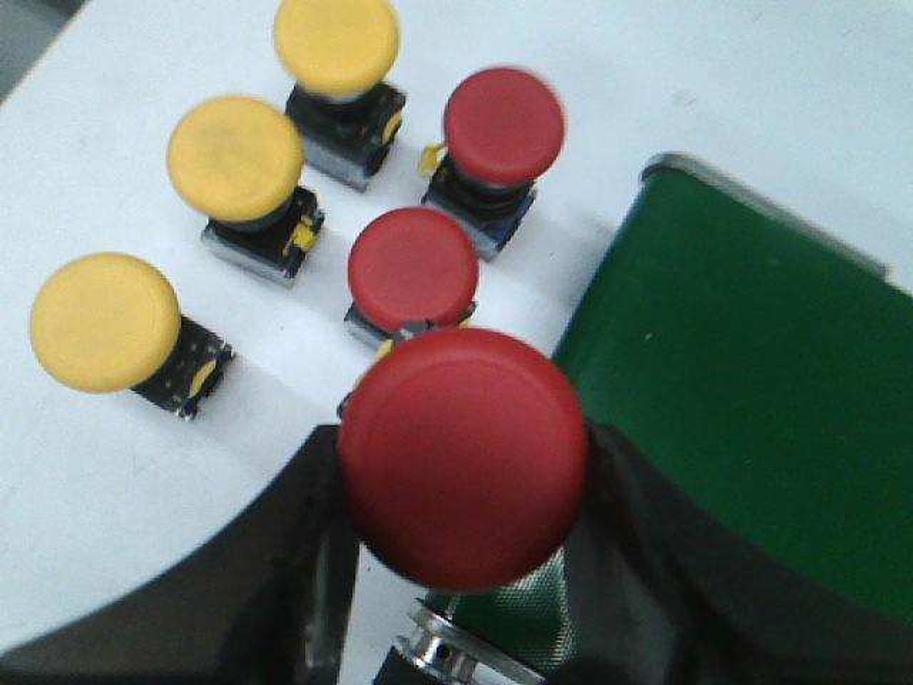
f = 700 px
The white table at 116,473 or the red button at 464,454, farther from camera? Use a full sentence.
Answer:
Between the white table at 116,473 and the red button at 464,454, the one lying at greater depth is the white table.
Is the red button at 464,454 small enough across to fit a 2 centimeters opening? True or false?
Answer:
False.
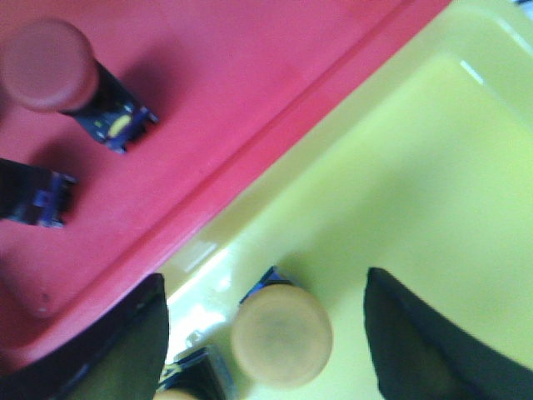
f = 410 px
The yellow button at 281,336 or the yellow tray at 416,183, farther from camera? Use a full sentence.
Answer:
Between the yellow button at 281,336 and the yellow tray at 416,183, the one lying at greater depth is the yellow tray.
Is the yellow button at 281,336 small enough across to fit a 7 centimeters opening? True or false?
Answer:
True.
